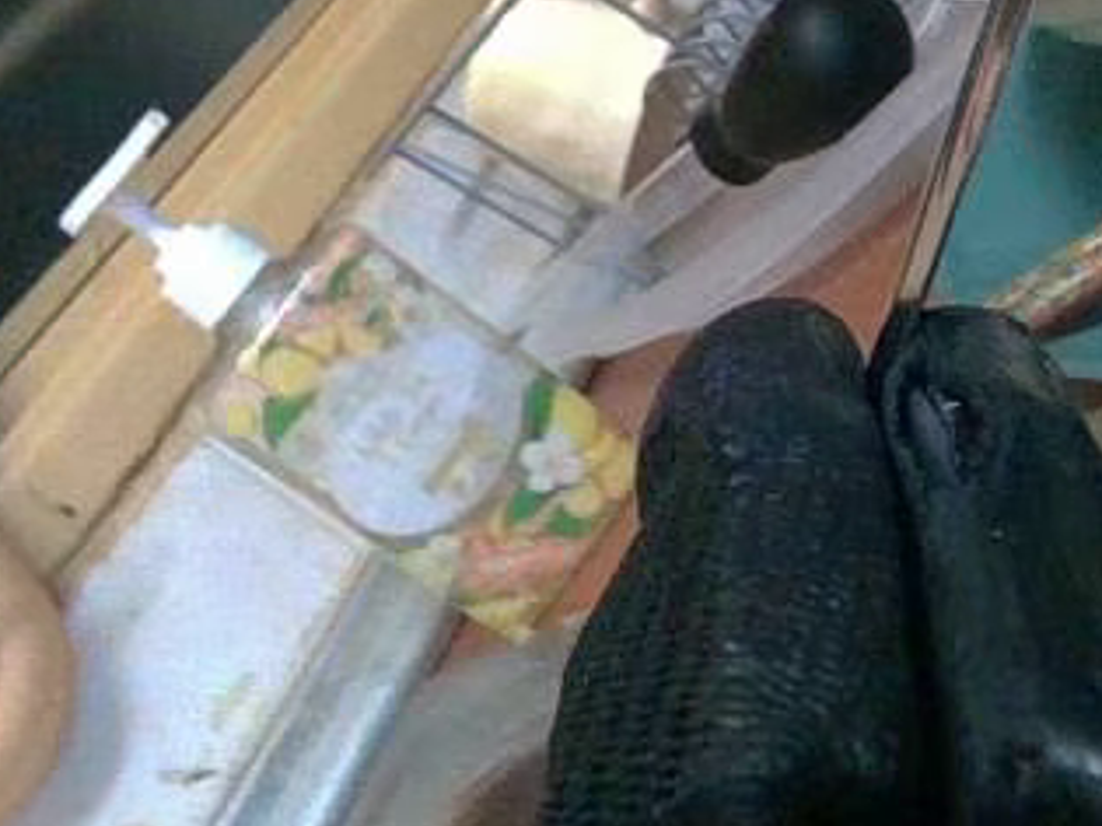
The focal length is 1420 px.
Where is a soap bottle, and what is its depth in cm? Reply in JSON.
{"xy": [362, 386], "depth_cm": 41.6}
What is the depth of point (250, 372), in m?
0.409
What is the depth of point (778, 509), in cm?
7.1
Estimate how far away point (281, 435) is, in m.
0.411
